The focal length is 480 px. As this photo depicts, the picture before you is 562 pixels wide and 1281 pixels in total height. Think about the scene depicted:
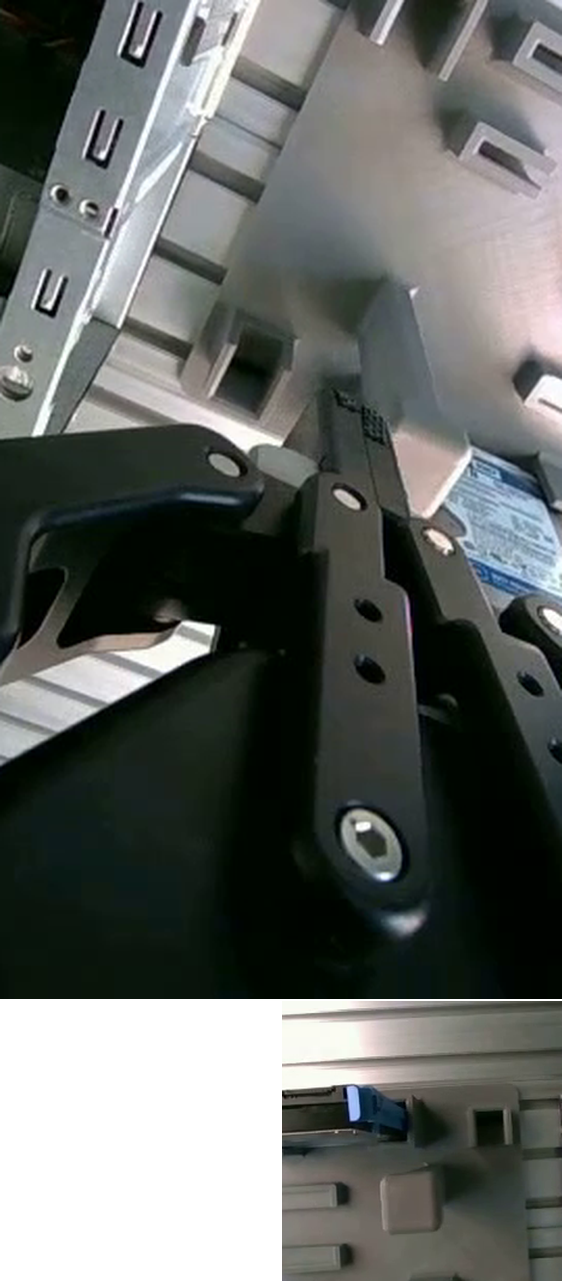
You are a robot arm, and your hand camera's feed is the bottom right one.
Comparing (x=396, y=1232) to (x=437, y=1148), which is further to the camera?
(x=437, y=1148)

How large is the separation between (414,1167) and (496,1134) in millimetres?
71

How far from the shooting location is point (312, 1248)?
1.252 feet

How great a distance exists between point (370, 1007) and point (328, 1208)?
0.164 m

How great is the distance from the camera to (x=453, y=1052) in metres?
0.384

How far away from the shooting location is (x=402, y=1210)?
0.241m

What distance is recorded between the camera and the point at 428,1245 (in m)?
0.379

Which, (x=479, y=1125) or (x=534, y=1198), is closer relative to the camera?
(x=479, y=1125)

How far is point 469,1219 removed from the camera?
37.5 centimetres

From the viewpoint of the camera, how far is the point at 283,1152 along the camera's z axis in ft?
1.181

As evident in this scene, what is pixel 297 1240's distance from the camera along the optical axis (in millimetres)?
390

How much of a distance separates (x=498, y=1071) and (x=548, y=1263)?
0.160 metres

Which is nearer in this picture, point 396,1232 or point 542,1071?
point 396,1232

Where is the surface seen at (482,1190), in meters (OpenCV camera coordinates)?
(0.048, 0.039, 0.375)

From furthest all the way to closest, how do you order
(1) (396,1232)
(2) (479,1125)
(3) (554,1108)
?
(3) (554,1108) > (2) (479,1125) > (1) (396,1232)

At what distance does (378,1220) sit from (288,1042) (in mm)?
161

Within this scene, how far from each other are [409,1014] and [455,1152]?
0.117 meters

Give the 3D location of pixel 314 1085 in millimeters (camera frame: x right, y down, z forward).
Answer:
(-85, -45, 399)

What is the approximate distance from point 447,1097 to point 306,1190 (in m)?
0.129

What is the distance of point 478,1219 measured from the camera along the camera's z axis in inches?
14.75

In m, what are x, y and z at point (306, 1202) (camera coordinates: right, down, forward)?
(-0.087, 0.047, 0.383)

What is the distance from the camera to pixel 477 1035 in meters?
0.382

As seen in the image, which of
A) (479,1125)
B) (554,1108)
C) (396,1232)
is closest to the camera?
(396,1232)
